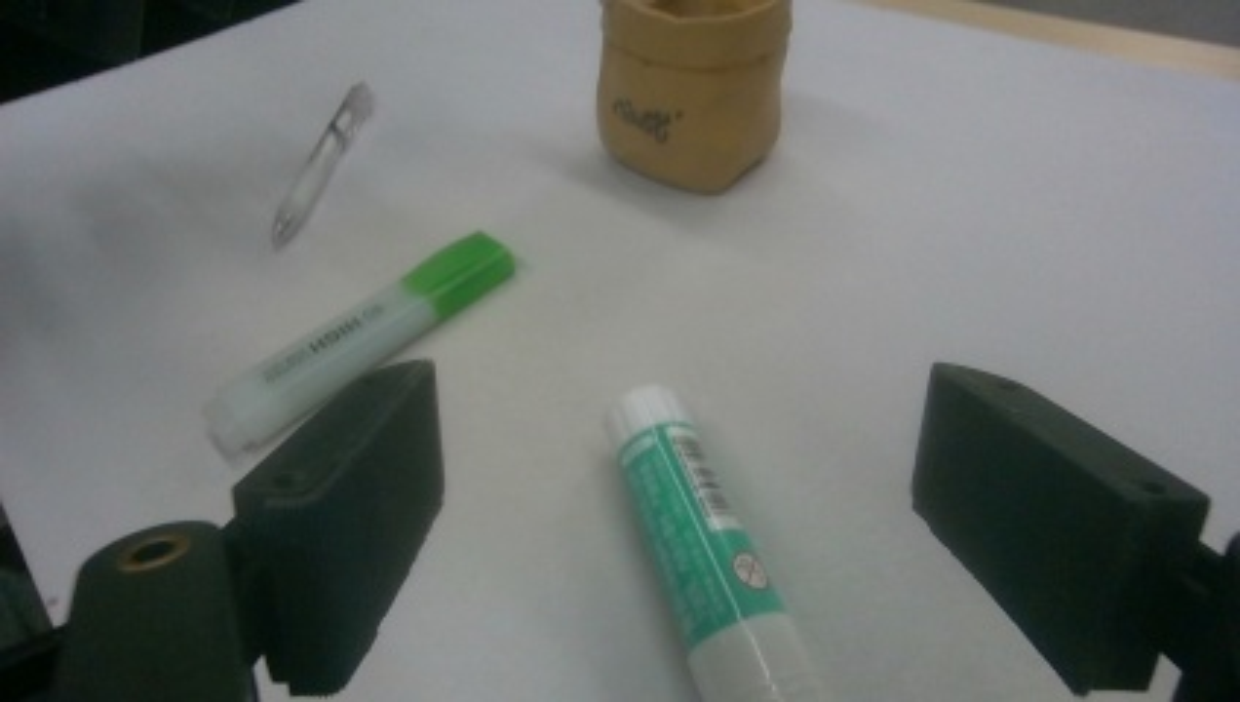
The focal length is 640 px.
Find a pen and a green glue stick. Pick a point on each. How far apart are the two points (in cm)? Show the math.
Pen: at (355, 109), depth ≈ 36.1 cm
Green glue stick: at (750, 665), depth ≈ 13.1 cm
Difference in the image plane ≈ 26.9 cm
Depth difference = 36.1 - 13.1 = 23.0 cm
Straight-line distance = √(difference in the image plane² + depth difference²) = √(26.9² + 23.0²) = 35.4 cm
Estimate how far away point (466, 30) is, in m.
0.440
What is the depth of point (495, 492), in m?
0.194
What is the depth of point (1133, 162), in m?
0.278
